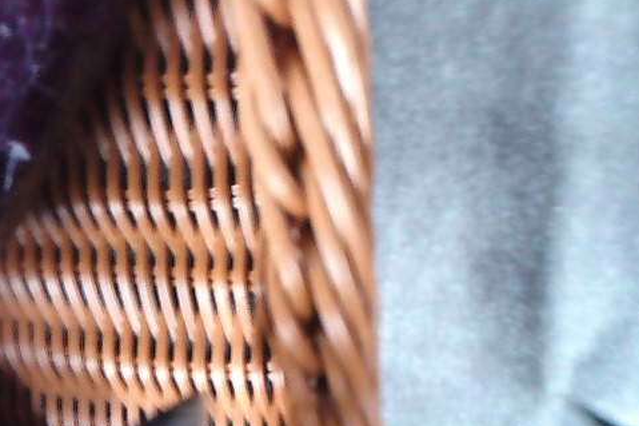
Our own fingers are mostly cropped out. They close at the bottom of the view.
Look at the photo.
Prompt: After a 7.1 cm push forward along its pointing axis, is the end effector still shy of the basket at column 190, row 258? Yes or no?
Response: No

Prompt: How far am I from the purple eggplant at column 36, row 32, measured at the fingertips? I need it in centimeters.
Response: 9.5

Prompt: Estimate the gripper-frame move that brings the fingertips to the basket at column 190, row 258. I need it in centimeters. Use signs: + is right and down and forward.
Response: [-5.2, -2.4, 3.2]

